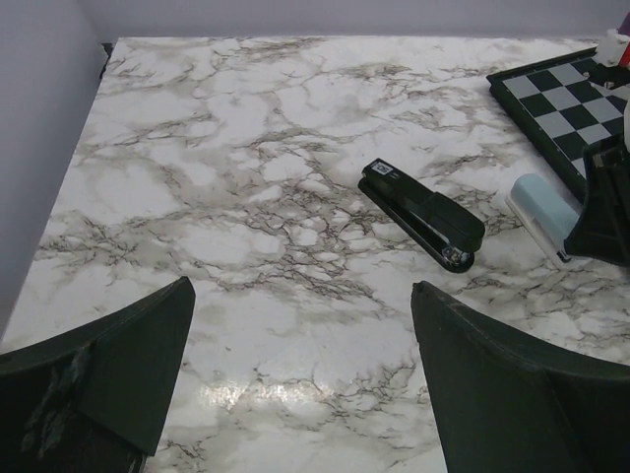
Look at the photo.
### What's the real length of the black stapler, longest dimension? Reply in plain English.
Approximately 5.7 inches.

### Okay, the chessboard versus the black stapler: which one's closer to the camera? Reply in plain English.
Closer: the black stapler

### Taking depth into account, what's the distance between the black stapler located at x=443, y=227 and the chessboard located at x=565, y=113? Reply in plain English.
10.2 inches

